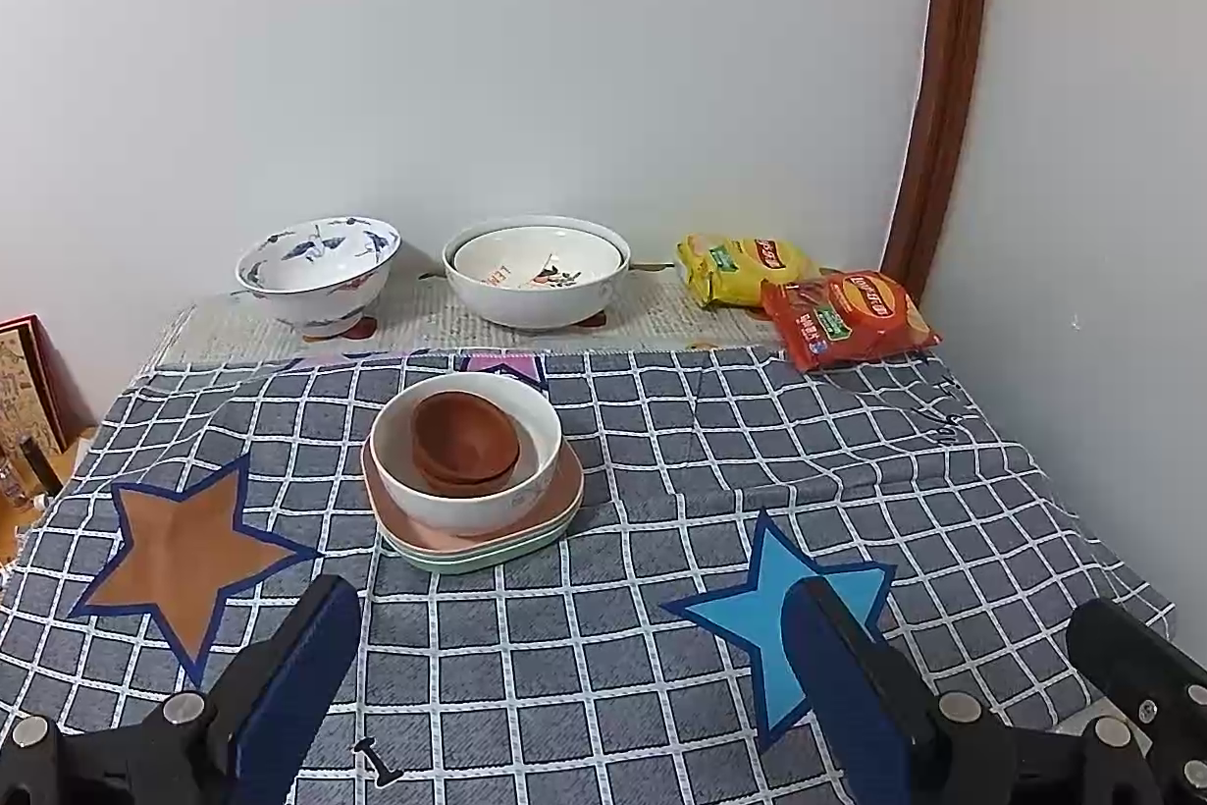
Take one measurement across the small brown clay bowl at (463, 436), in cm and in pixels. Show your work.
True size ~ 7.2 cm
Edge pixels: (411, 443), (519, 443)
Size in the image = 519 - 411 = 108 px
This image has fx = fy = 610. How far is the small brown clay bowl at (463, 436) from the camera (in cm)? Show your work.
Distance = focal length * true size / size in the image = 610 * 7.2 / 108 = 40.7 cm
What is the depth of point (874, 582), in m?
0.37
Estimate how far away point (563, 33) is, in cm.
56.8
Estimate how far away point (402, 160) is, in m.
0.63
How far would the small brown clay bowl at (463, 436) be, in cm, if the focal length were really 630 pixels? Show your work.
Distance = focal length * true size / size in the image = 630 * 7.2 / 108 = 42.0 cm
